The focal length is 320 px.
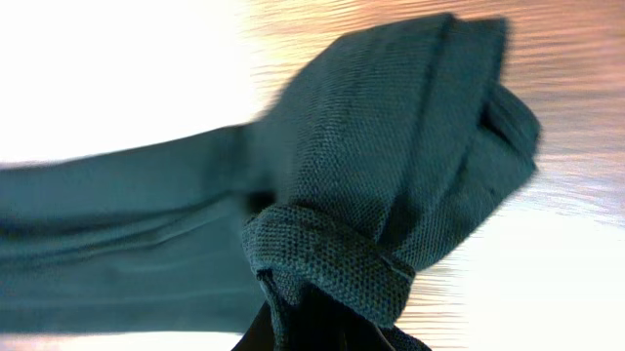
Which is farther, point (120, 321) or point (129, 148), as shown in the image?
point (120, 321)

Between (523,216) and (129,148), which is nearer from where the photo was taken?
(523,216)

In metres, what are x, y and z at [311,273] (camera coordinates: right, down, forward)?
(0.000, 0.023, 0.075)

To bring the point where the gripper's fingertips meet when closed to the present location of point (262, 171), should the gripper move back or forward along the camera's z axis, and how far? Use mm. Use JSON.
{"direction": "forward", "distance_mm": 82}

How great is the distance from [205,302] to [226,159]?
101 millimetres

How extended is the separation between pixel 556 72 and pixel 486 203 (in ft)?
0.239

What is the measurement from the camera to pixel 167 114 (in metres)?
0.190

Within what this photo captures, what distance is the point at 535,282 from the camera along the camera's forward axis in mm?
181

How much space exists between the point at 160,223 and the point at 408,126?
159 mm

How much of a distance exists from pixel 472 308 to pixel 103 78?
26.4 centimetres

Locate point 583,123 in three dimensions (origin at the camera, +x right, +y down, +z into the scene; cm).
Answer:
(13.8, -2.6, 15.8)

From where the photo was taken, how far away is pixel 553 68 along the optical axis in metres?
0.154

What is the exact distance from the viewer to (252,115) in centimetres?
18.2

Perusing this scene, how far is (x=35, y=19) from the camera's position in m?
0.188

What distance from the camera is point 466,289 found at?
0.618ft

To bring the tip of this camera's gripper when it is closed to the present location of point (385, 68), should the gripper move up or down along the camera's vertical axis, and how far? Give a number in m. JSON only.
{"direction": "up", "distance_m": 0.077}

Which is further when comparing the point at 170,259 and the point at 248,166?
the point at 170,259

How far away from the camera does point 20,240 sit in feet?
0.719

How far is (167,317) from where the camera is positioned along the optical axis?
221mm

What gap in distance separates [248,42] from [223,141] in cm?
5.7

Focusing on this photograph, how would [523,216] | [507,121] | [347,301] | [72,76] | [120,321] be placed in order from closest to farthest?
1. [347,301]
2. [507,121]
3. [523,216]
4. [72,76]
5. [120,321]

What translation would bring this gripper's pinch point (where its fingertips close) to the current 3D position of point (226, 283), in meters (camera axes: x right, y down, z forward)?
(-0.053, 0.035, 0.107)

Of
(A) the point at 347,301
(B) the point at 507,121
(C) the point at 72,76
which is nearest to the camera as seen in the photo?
(A) the point at 347,301

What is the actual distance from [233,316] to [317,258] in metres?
0.162

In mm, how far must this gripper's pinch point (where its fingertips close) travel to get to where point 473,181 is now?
98

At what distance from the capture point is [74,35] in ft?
0.612

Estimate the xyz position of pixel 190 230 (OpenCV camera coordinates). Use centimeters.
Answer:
(-7.4, 3.5, 19.6)
